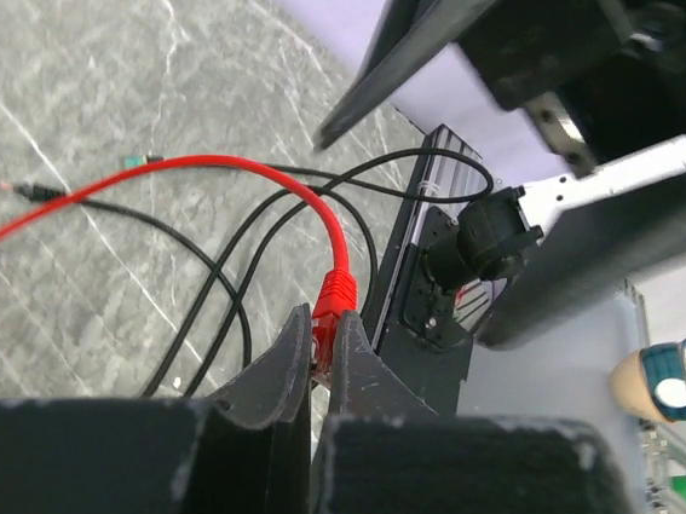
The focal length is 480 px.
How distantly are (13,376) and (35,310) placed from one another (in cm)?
4.7

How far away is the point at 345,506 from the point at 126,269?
39.3 centimetres

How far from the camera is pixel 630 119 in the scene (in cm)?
15.8

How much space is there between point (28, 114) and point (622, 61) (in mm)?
426

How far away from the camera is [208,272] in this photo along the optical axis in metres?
0.424

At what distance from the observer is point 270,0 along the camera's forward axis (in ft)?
2.132

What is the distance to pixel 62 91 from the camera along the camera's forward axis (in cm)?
41.5

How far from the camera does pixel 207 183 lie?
18.21 inches

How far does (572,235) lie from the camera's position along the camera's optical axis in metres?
0.137

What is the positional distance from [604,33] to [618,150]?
5.1 cm

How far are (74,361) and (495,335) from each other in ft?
1.015

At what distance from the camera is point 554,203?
1.535 feet

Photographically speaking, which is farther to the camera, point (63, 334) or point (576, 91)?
point (63, 334)

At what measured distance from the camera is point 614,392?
2.336 ft

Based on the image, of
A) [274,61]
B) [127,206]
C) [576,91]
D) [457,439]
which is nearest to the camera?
[457,439]

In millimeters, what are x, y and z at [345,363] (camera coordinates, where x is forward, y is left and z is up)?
(98, -1, -22)

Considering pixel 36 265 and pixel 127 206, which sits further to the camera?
pixel 127 206

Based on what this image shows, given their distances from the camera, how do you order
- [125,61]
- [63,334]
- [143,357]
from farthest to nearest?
1. [125,61]
2. [143,357]
3. [63,334]

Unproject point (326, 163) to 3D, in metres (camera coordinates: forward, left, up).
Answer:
(0.573, 0.020, 0.112)

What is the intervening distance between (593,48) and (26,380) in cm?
36.3

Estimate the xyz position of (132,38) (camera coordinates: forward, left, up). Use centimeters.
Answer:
(48.5, 21.4, 22.3)

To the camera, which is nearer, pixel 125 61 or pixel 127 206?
pixel 127 206

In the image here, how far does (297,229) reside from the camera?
1.654 ft
